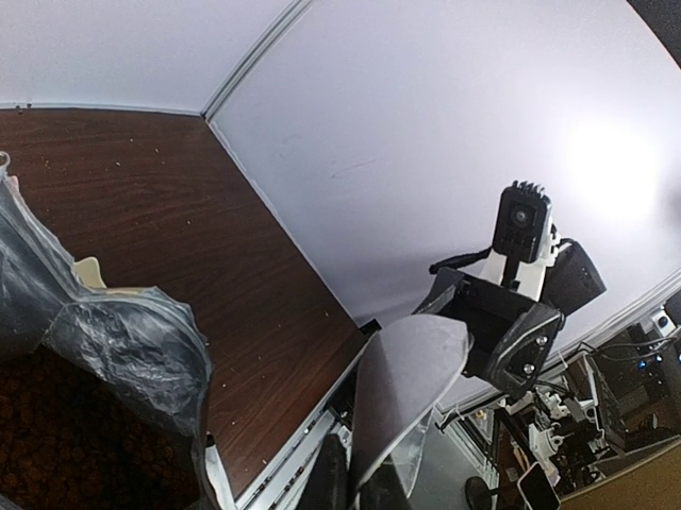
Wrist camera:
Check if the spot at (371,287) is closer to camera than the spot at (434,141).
nope

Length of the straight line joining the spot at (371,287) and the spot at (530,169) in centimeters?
approximately 44.2 cm

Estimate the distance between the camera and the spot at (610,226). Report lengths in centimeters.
approximately 60.6 cm

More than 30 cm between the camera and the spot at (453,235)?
yep

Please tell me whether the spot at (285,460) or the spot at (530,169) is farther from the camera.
the spot at (530,169)

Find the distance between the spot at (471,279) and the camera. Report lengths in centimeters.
approximately 25.9 cm

